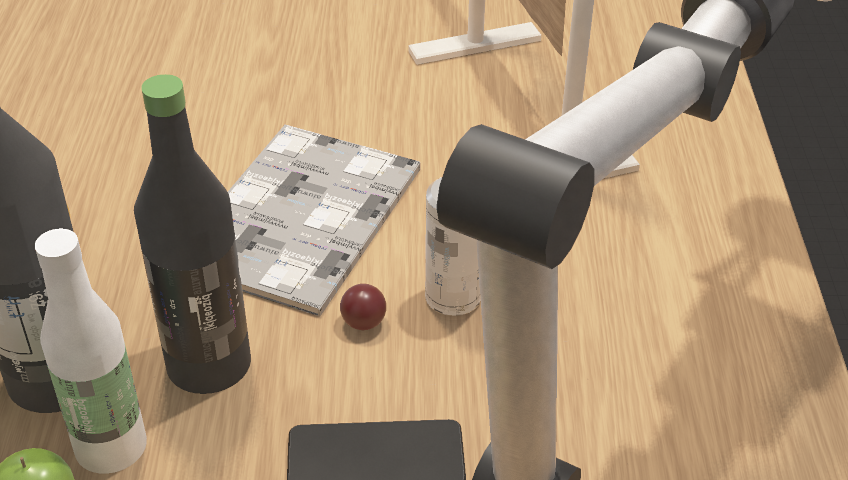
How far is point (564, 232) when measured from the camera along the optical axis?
0.59 meters

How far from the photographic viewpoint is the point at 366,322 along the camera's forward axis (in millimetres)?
1096

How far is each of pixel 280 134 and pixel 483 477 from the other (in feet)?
1.98

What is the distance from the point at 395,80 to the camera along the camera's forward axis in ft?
4.64

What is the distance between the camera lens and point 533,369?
68.6cm

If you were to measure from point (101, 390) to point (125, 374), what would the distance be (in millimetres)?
24

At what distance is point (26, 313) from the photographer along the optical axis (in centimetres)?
96.4

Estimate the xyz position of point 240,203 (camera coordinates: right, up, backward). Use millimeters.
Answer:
(-187, 37, -1235)

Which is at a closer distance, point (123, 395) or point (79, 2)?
point (123, 395)

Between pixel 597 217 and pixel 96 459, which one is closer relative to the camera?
pixel 96 459

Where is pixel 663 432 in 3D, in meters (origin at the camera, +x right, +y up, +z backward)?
(0.204, -0.164, -1.035)

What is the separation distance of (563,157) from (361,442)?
1.620 feet

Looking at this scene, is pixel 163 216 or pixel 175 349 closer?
pixel 163 216

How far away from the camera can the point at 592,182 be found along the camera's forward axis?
603mm

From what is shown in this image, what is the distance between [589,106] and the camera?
0.68 meters

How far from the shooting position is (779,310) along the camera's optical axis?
1.14 m

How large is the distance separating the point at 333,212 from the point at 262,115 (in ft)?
0.65
